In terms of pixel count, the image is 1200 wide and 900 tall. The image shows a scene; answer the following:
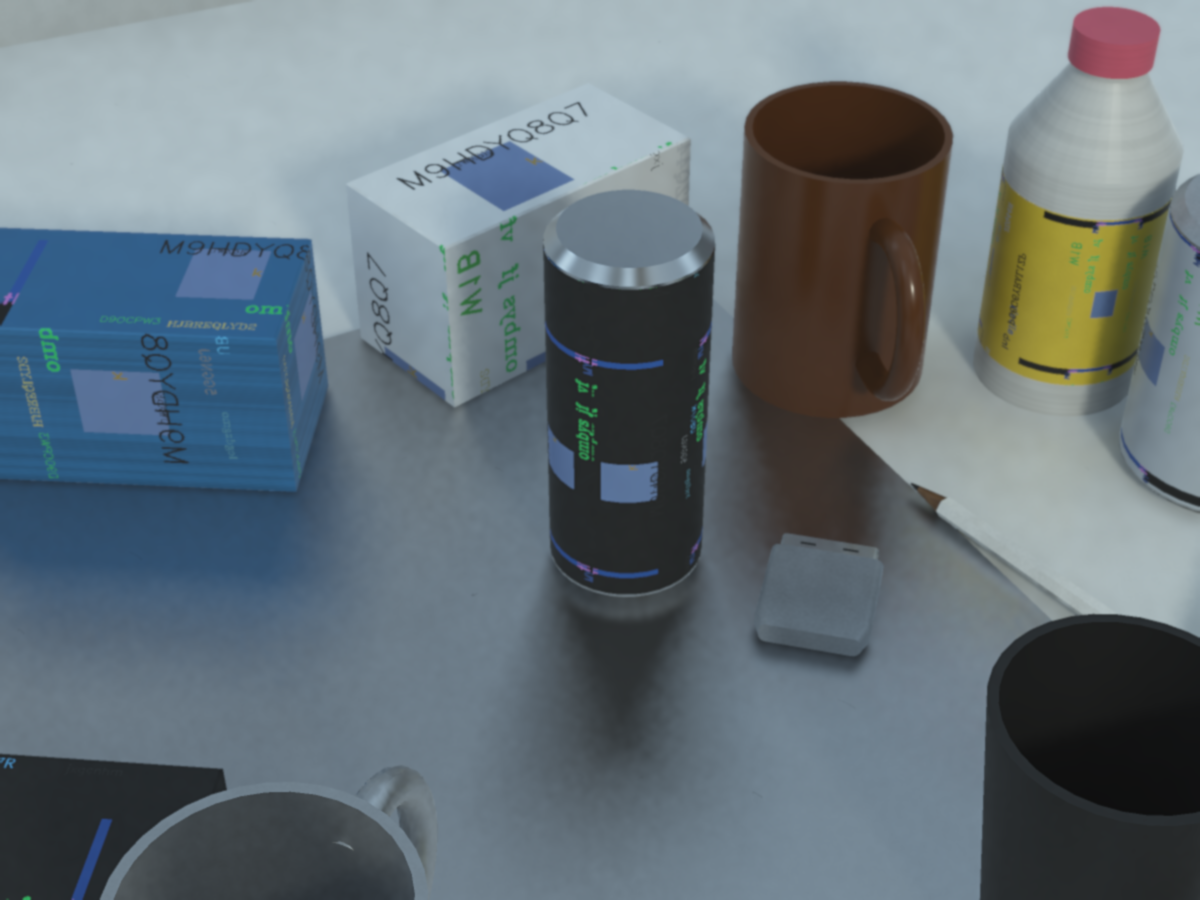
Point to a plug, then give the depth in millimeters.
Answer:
[819,595], 625 millimeters

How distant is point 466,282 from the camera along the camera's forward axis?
691mm

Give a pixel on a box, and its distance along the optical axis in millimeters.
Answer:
(486, 230), 685 millimeters

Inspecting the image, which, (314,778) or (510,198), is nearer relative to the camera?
(314,778)

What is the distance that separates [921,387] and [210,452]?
0.905 feet

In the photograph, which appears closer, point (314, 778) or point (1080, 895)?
point (1080, 895)

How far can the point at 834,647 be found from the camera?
2.015ft

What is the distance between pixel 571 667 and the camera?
612mm

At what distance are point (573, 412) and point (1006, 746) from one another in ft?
0.642

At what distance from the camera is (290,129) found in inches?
35.31

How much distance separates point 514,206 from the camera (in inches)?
27.43

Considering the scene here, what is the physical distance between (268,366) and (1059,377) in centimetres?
29.7

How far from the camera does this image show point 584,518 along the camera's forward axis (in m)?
0.615

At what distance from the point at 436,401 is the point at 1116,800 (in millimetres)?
316

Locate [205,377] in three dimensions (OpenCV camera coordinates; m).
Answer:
(-0.138, -0.025, 0.650)

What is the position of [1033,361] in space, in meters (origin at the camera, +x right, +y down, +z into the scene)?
(0.165, -0.034, 0.710)

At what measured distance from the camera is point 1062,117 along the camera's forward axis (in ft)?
2.167

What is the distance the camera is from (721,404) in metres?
0.722

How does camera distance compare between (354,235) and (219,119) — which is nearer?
(354,235)
